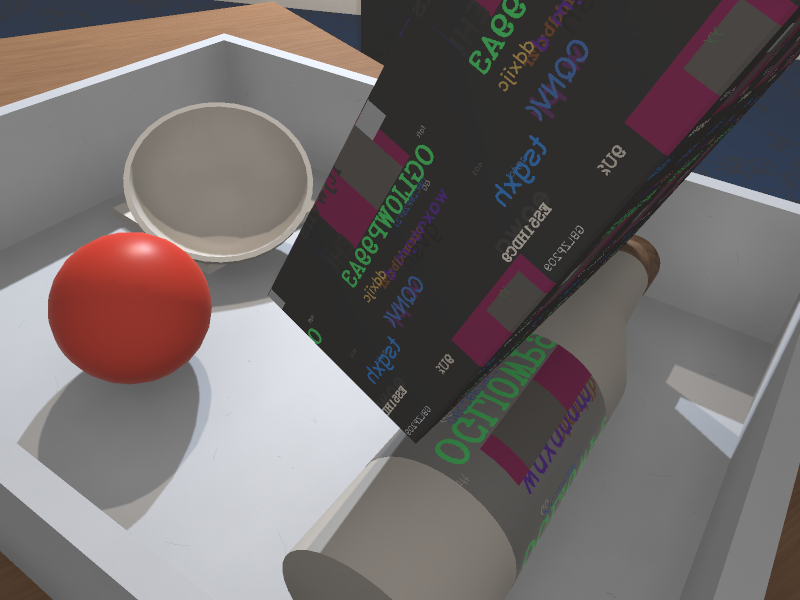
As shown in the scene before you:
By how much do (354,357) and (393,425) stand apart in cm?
12.3

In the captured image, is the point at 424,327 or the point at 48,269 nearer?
the point at 424,327

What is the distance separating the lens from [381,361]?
0.570 feet

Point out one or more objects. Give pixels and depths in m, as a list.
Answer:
- ball [129, 308]: 0.267 m
- bowl [218, 182]: 0.398 m

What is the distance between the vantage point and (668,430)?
0.299 metres

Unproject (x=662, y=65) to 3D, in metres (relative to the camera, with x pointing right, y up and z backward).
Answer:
(0.045, 0.040, -0.116)

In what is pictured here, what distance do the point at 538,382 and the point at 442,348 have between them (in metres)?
0.085

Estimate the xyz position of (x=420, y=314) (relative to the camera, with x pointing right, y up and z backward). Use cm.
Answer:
(0.5, -0.3, -16.2)

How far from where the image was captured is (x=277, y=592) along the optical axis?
23.4 cm

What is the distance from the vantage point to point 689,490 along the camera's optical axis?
0.274 meters

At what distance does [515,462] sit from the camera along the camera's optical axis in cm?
21.3

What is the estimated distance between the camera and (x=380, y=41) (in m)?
1.857

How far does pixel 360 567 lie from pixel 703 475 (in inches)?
6.69

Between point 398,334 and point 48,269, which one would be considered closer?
point 398,334

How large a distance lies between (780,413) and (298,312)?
6.00 inches

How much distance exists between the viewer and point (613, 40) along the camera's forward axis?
0.119 meters

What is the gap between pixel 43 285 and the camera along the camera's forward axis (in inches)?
14.20

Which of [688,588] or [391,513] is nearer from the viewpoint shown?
[391,513]
